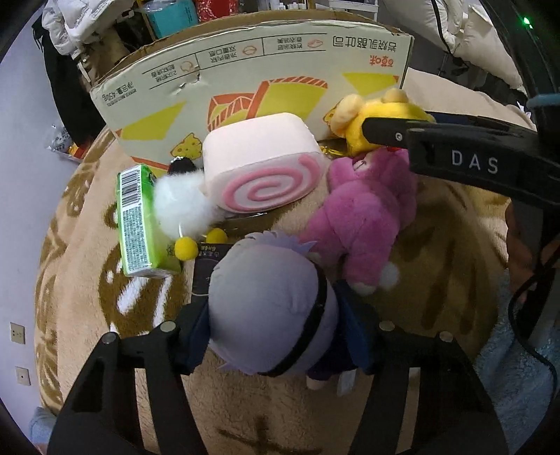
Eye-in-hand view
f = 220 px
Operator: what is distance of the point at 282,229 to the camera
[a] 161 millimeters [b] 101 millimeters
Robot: [a]
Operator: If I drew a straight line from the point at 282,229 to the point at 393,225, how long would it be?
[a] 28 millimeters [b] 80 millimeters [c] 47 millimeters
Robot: [b]
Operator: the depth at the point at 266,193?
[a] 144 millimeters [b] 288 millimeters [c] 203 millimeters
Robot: [a]
